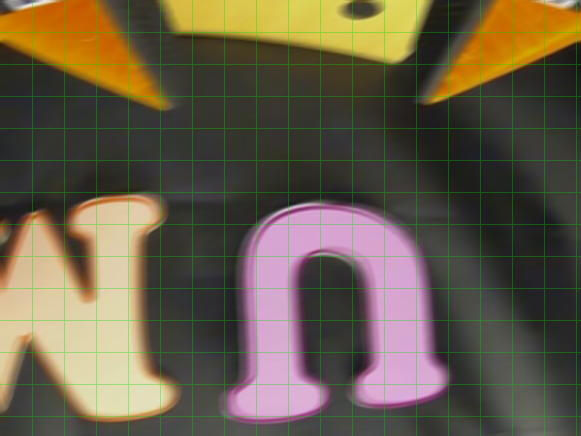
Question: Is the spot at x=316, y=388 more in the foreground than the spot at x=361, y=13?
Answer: Yes

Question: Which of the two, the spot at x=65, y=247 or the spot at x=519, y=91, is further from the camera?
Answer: The spot at x=519, y=91

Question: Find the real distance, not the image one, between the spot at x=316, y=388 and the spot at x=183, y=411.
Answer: 0.160 meters

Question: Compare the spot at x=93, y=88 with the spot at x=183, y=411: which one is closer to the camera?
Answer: The spot at x=183, y=411

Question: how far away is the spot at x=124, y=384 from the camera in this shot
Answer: 0.460 meters

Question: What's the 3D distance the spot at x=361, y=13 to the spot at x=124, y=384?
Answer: 0.632 meters

